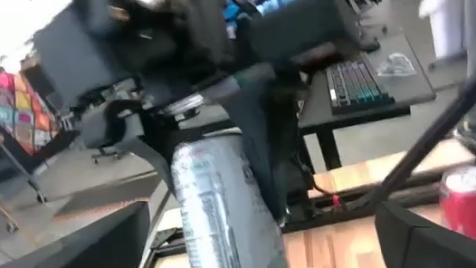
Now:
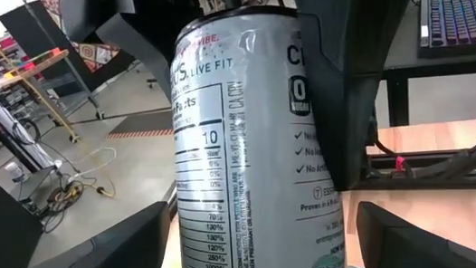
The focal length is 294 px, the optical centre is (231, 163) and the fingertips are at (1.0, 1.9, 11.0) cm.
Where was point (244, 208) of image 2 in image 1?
[228, 236]
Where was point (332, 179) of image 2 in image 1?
[273, 216]
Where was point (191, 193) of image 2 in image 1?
[196, 233]
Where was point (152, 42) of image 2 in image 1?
[156, 150]
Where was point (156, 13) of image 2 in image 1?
[155, 132]
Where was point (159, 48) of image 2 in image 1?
[160, 153]
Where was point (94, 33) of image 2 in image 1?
[110, 144]
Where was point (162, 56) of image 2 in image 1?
[162, 157]
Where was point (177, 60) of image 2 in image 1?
[178, 161]
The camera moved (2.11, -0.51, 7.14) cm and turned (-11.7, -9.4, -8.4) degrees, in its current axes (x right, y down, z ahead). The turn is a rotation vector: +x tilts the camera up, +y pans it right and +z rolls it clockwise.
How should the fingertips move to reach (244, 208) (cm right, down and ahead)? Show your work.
Match in image 1: (228, 236)
Lens distortion: small
Corrected for the turn = (228, 236) rotated by (11.7, 9.4, 8.4) degrees = (270, 177)
Shift in y = 177 − 208 = -31 px
Pixels from centre = 177 − 163 = 14 px
Depth = (focal length × move down − pixels from centre × move ahead) / shift = (294 × (-0.51) − 14 × 7.14) / (-31) = (-149.94 − 99.96) / (-31) = -249.9 / (-31) = 8.1 cm
Right of the camera = (x − centre x) × depth / focal length = (244 − 231) × 8.1 / 294 = 0.4 cm
Down from the camera = (y − centre y) × depth / focal length = (208 − 163) × 8.1 / 294 = 1.2 cm
Offset = (right, down, depth) − fingertips = (0.4, 1.2, 8.1) − (1.0, 1.9, 11.0) = (-0.6, -0.7, -2.9) cm
Between the fingers? maybe
